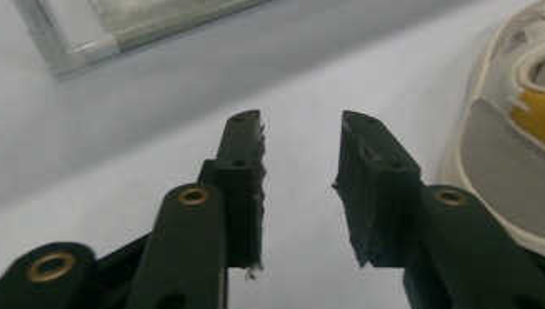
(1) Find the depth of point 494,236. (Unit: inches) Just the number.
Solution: 2.5
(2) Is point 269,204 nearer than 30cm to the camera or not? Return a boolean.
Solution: true
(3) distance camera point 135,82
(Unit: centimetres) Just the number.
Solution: 19.1
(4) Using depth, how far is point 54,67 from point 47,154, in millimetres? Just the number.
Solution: 49
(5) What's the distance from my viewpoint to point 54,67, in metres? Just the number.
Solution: 0.186
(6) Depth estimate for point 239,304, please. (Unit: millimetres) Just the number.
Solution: 139
